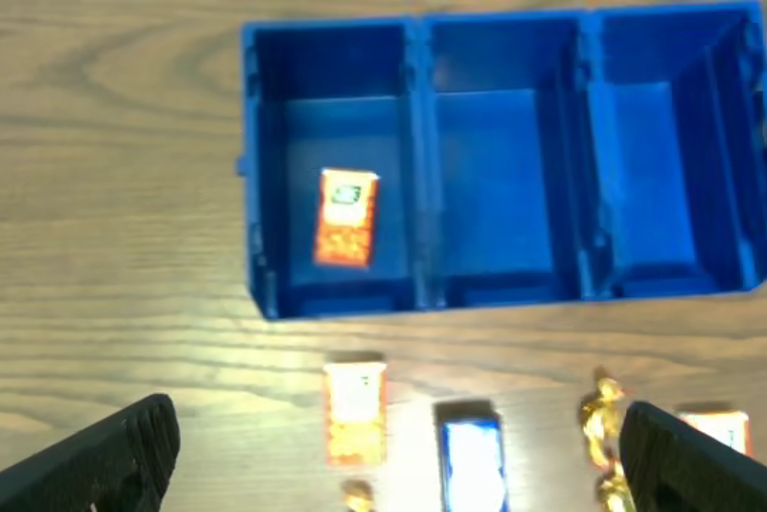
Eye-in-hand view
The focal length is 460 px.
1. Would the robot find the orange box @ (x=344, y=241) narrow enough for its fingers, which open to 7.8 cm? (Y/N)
Y
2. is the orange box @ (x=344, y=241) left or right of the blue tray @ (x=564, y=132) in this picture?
left
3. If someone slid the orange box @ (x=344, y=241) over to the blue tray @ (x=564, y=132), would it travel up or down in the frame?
up
